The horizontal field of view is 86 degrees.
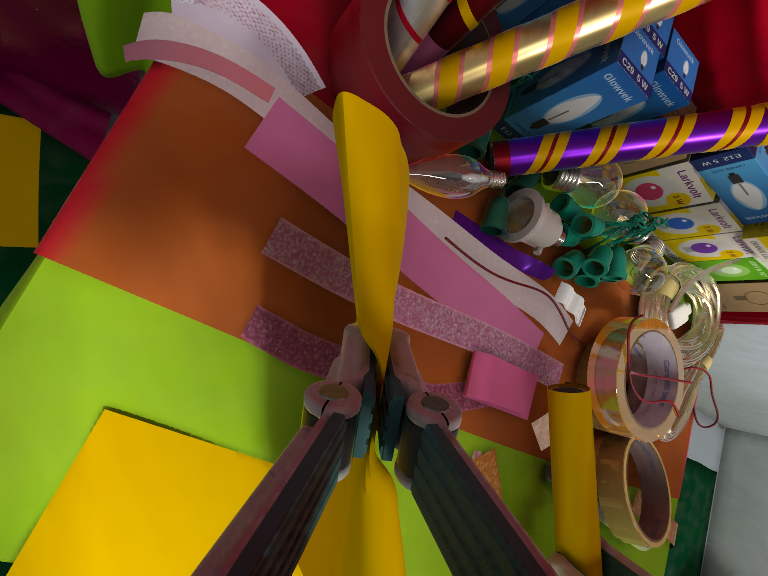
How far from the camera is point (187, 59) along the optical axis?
209 millimetres

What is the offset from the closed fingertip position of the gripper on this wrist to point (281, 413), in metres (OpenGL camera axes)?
(-0.053, -0.038, -0.061)

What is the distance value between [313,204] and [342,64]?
80mm

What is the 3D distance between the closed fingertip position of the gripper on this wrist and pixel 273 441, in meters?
0.10

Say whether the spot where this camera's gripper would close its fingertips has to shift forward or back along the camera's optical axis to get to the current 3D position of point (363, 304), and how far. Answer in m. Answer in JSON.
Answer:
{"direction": "back", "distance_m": 0.030}

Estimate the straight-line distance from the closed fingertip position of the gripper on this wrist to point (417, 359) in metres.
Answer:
0.11

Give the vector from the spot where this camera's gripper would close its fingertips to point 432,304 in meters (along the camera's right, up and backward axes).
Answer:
(0.037, 0.021, -0.111)

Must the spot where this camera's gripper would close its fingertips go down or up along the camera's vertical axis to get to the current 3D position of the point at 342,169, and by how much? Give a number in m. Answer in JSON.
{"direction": "up", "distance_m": 0.075}

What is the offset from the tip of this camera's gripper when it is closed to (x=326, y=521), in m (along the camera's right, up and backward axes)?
(-0.024, -0.081, -0.030)

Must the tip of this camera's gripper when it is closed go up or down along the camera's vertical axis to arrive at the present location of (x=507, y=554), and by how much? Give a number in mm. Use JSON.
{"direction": "down", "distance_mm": 19}

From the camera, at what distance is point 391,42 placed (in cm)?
23.3

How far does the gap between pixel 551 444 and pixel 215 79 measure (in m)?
0.30

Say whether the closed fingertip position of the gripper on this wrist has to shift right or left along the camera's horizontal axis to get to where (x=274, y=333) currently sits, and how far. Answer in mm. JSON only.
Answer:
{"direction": "left", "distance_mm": 57}

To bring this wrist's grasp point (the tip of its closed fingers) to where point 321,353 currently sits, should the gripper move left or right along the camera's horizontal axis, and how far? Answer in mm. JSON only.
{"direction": "left", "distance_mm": 33}

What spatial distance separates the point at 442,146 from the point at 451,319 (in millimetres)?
116

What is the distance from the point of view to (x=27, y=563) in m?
0.17

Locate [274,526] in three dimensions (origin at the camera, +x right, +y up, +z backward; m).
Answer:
(-0.020, -0.044, -0.075)

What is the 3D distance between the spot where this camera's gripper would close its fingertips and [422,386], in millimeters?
36

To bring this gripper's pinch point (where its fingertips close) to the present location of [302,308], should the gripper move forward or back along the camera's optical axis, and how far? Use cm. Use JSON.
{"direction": "forward", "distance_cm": 6.8}

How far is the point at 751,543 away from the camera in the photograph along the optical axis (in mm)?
1248
